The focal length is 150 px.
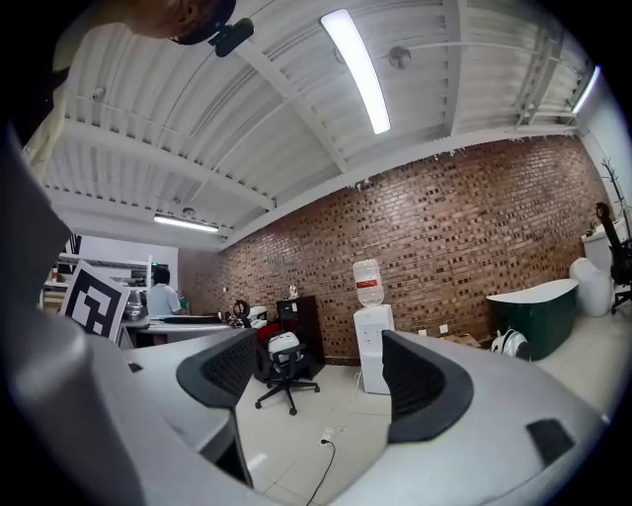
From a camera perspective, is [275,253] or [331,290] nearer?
[331,290]

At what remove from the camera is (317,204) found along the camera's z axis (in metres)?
2.226

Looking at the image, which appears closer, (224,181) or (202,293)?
(224,181)

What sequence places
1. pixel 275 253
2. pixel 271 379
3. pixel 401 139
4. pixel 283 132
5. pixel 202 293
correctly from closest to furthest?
pixel 271 379 < pixel 283 132 < pixel 401 139 < pixel 275 253 < pixel 202 293

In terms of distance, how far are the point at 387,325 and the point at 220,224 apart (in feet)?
12.486

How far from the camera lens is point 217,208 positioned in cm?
254.0

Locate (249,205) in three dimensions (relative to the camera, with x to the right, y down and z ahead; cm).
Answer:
(-135.3, -100.5, 272.6)

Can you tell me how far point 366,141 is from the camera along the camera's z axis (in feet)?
5.675

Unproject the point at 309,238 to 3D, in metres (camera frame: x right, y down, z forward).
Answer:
(-0.119, -0.256, 2.236)

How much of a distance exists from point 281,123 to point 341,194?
1197 millimetres

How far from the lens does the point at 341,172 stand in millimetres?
2101

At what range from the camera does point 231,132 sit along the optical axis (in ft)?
4.105

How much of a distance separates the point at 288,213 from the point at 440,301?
2.516 meters

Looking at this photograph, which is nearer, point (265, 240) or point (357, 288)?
point (357, 288)

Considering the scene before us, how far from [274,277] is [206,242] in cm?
228.6

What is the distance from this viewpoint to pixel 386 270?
65.75 inches

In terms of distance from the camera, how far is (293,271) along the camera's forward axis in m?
2.323

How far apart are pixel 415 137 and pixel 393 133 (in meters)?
0.360

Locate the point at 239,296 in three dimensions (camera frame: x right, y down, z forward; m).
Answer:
(-1.711, 0.909, 2.992)

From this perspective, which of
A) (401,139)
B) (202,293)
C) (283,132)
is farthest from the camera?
(202,293)

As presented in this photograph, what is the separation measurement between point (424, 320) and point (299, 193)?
259.5 centimetres

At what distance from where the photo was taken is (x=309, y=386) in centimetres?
136.5

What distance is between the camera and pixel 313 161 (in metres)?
1.986
